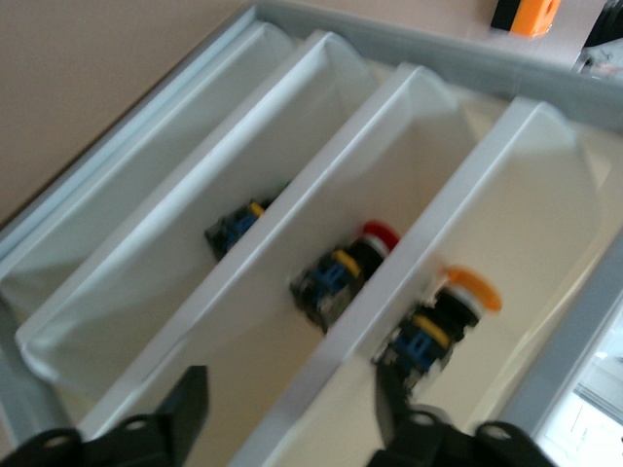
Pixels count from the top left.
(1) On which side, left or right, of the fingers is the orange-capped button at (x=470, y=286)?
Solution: right
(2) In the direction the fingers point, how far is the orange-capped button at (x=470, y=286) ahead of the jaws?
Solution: 2.1 inches
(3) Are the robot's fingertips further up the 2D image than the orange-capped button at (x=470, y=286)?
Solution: no
